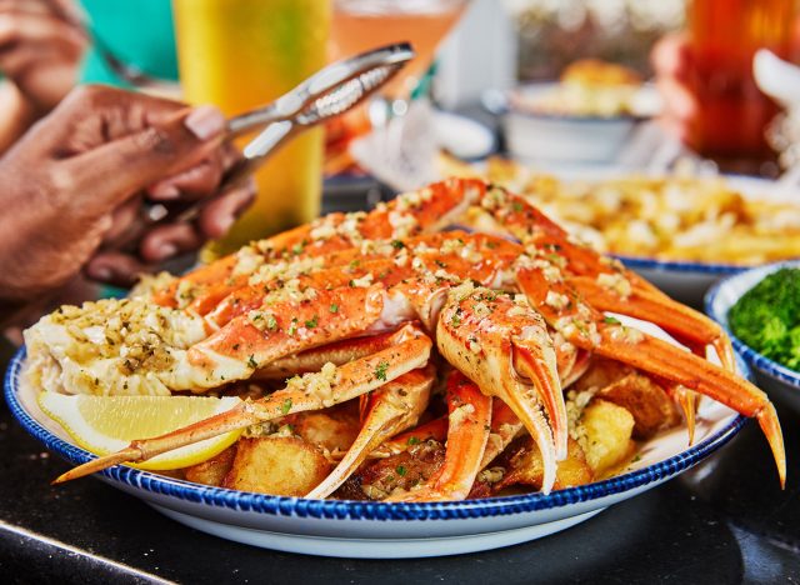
the roasted potato chunk near x=276, y=466 depth from viewpoint - 20 inches
the lemon slice near x=138, y=424 distance from viewpoint - 20 inches
distance camera to pixel x=353, y=223 - 25 inches
dist the lemon slice near x=138, y=424 to the snow crab legs near x=410, y=311 - 4 inches
